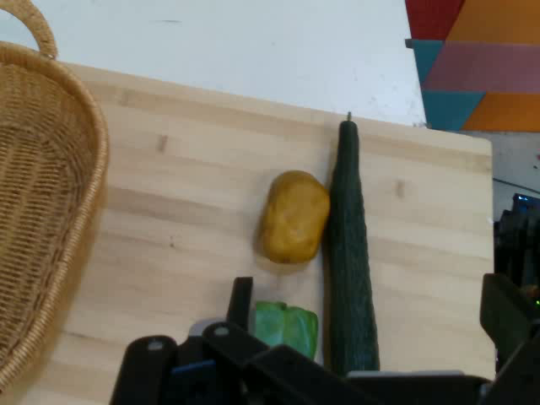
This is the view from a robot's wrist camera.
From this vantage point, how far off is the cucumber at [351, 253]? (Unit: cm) Roughly 43.9 centimeters
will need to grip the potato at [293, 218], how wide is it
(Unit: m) Roughly 0.056 meters
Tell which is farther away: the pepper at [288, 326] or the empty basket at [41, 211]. The empty basket
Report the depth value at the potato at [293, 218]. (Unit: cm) Roughly 43.7 centimeters
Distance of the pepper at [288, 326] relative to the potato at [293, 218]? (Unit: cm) Roughly 9.9 centimeters
